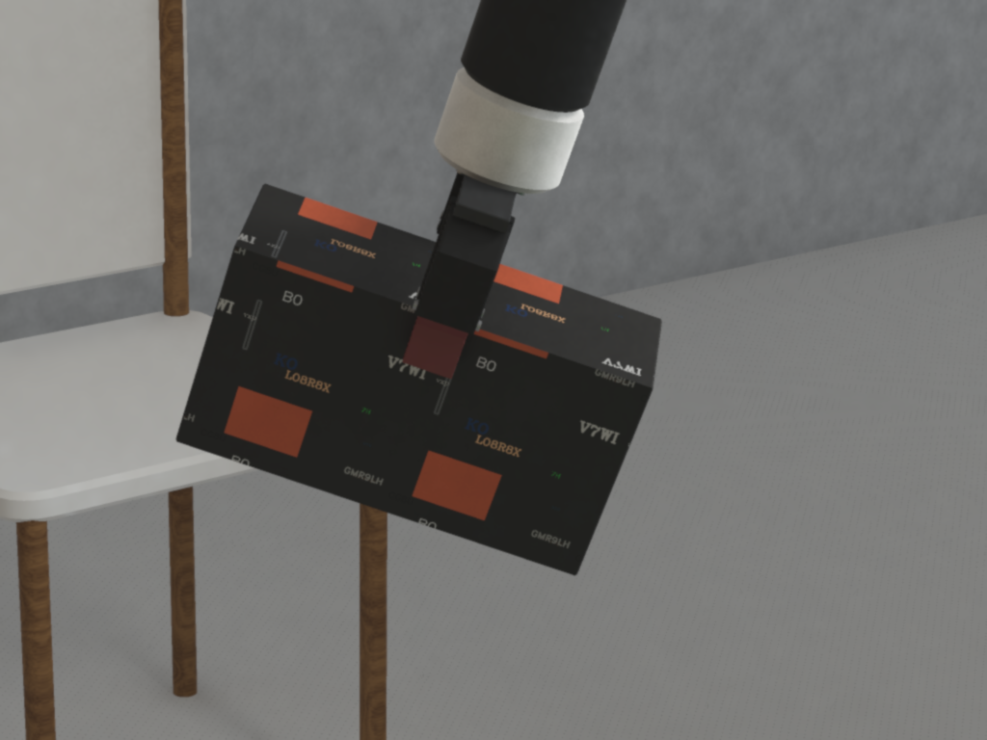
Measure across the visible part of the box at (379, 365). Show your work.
Actual size ≈ 18.5 cm
Edge pixels: (215, 310), (628, 450)
Apparent size = sqrt((628 - 215)^2 + (450 - 310)^2) = 436 px
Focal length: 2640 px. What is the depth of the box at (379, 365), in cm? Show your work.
Distance = focal length * actual size / apparent size = 2640 * 18.5 / 436 = 112.0 cm
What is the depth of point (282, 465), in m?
1.149
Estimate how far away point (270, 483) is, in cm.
368.6
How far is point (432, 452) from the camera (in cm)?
113.7
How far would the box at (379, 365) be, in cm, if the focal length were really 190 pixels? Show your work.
Distance = focal length * actual size / apparent size = 190 * 18.5 / 436 = 8.1 cm
